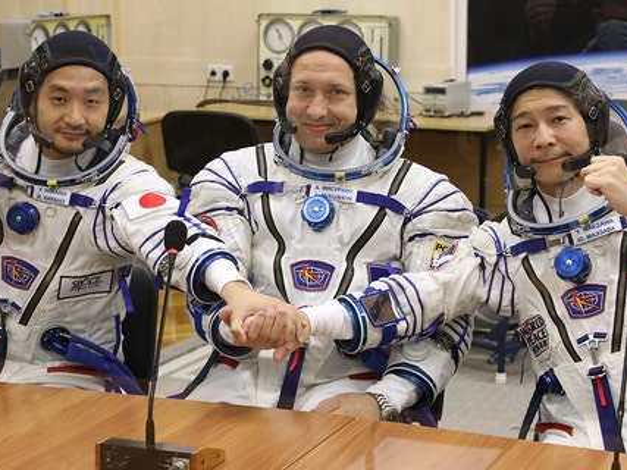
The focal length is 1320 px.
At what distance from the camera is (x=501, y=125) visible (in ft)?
8.40

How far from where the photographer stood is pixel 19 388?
236 centimetres

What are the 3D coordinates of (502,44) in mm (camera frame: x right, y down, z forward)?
(936, -940, 6549)

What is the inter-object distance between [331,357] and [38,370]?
61cm

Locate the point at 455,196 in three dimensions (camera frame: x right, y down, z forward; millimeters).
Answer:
(297, -81, 2758)

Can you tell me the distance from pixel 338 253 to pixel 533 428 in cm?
54

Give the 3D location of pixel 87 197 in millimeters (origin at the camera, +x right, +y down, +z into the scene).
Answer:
(-465, -77, 2713)

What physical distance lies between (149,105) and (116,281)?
439 centimetres

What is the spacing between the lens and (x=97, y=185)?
8.95 ft

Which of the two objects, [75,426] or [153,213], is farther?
[153,213]

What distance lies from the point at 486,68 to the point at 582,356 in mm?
4316

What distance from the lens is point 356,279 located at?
2.69m

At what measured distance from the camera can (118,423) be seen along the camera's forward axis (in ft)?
7.06

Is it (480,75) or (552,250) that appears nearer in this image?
(552,250)

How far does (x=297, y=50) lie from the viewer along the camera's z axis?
2.82 metres

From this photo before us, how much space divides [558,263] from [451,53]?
4.35 metres

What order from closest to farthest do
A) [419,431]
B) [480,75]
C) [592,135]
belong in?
[419,431] → [592,135] → [480,75]

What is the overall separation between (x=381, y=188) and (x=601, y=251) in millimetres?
514

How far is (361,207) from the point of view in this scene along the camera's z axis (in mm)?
2726

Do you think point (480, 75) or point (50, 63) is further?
point (480, 75)

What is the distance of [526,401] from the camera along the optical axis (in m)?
4.45

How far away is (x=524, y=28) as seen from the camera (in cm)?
649

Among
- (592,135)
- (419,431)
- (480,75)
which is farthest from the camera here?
(480,75)
